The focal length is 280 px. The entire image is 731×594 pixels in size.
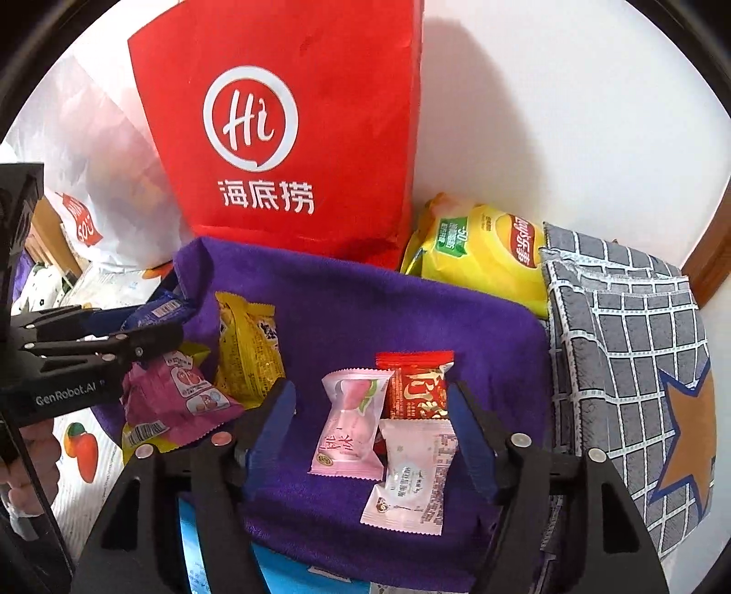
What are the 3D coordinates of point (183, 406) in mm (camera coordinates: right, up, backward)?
(-118, -61, -142)

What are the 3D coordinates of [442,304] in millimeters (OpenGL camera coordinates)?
(55, 5, -213)

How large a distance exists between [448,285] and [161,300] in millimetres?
222

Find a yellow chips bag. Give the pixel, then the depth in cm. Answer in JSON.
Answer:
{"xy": [480, 246], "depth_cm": 22.6}

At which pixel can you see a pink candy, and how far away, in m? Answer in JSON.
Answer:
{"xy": [352, 420], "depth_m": 0.157}

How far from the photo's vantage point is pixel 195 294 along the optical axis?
0.236 metres

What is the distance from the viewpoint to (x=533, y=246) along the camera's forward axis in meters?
0.231

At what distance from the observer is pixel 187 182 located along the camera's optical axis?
19.9 centimetres

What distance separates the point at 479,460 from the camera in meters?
0.074

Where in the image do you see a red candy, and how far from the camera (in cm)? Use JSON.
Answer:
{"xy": [413, 384], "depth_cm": 17.6}

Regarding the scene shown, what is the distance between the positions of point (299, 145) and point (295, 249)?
0.097 meters

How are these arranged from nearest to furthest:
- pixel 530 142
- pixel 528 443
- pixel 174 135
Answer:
pixel 528 443
pixel 174 135
pixel 530 142

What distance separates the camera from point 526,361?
175 millimetres

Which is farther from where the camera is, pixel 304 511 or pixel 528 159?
pixel 528 159

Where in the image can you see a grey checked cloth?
(630,347)

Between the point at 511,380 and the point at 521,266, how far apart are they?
0.351 ft

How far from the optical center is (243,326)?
16.8 centimetres

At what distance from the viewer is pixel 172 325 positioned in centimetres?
14.1

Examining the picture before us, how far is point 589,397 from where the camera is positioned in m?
0.132

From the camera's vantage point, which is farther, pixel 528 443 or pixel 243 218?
pixel 243 218

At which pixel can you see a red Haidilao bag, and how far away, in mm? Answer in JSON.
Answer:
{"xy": [292, 133], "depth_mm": 149}

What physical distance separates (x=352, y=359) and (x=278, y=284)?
99mm

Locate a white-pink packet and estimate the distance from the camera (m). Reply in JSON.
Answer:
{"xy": [411, 479], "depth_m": 0.140}
